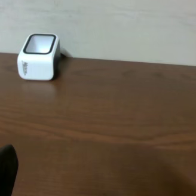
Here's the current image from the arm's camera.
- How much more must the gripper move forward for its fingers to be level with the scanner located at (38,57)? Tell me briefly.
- Something like 366 mm.
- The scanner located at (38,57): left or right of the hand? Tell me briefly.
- Left, no doubt.
